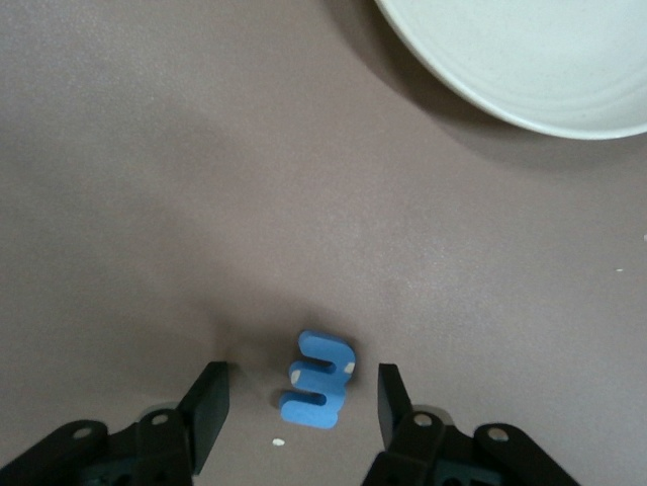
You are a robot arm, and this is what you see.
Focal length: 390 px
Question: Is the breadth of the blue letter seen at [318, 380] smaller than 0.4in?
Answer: No.

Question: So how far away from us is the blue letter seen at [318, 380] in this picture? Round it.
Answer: Looks like 6in.

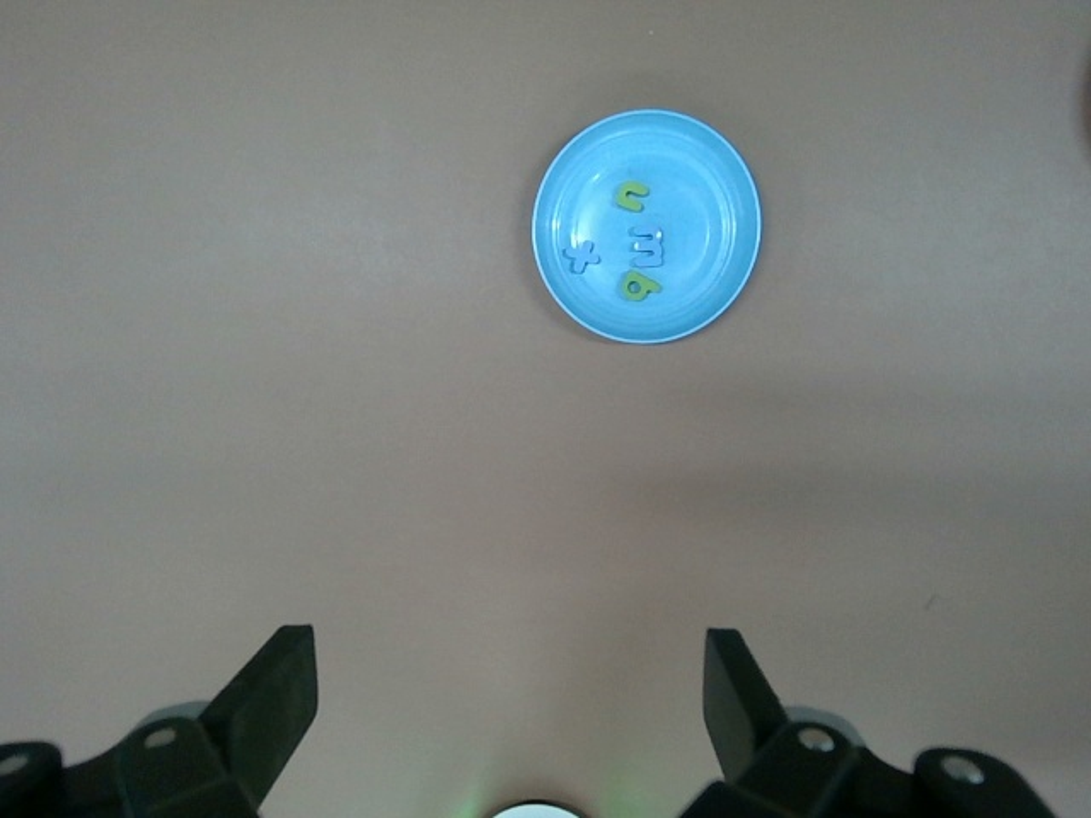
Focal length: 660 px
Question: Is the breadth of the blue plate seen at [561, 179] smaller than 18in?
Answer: Yes.

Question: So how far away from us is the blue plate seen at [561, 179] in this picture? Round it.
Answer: Looks like 23in.

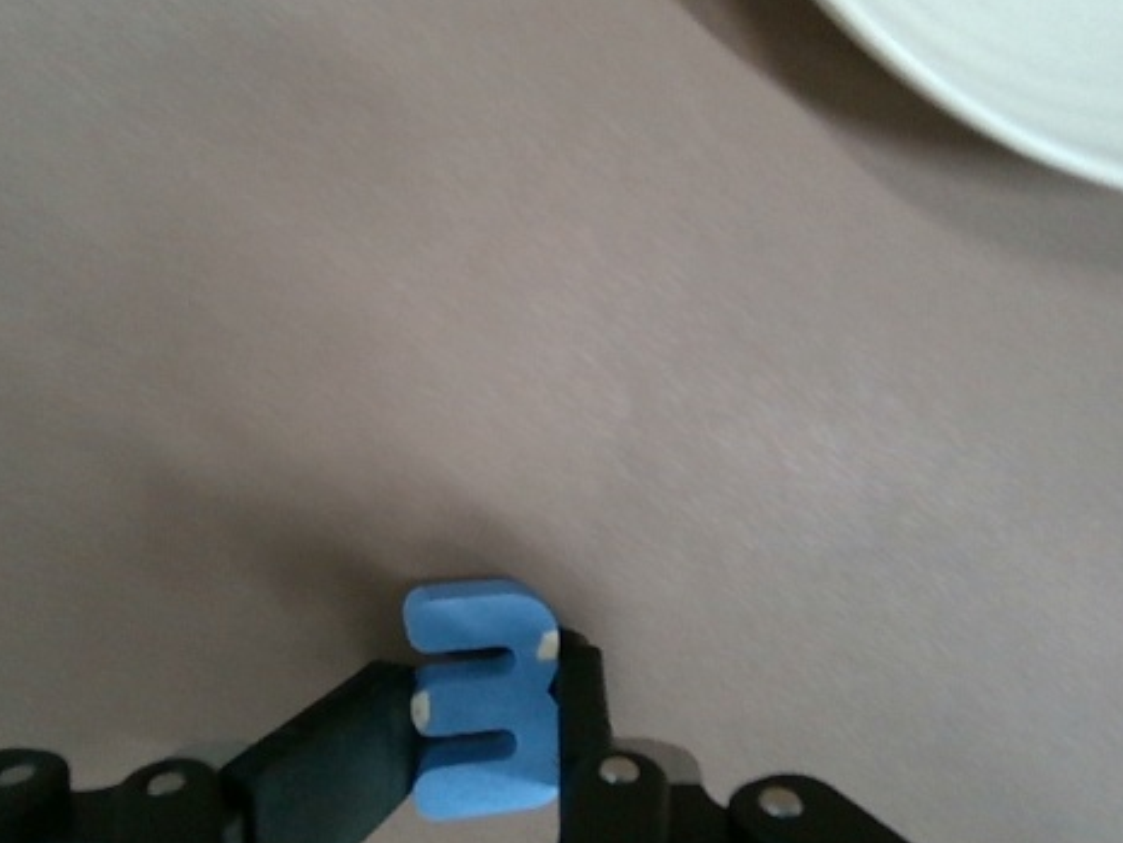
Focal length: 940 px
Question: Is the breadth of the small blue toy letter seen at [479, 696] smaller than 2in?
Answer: Yes.

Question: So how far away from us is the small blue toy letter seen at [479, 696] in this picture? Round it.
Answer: Looks like 6in.

